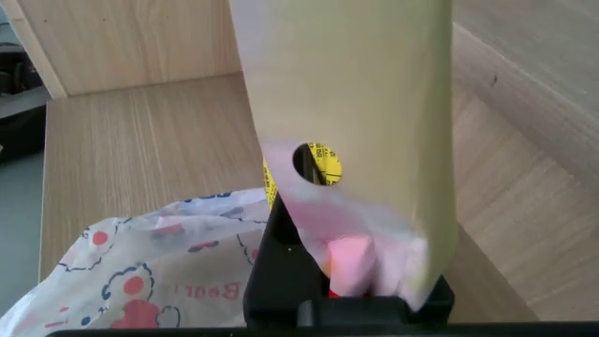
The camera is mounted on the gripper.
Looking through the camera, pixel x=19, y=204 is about 40.1 in away.
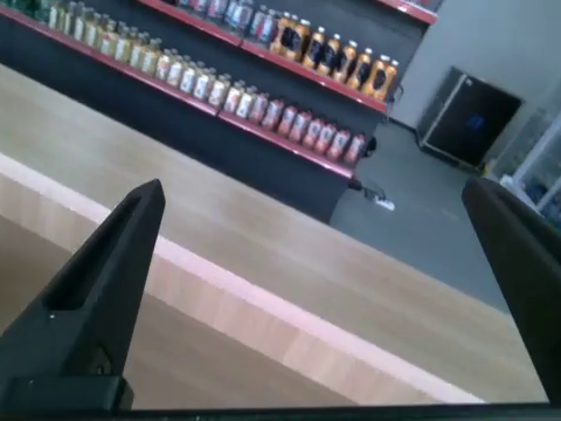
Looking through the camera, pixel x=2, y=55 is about 88.3 in away.
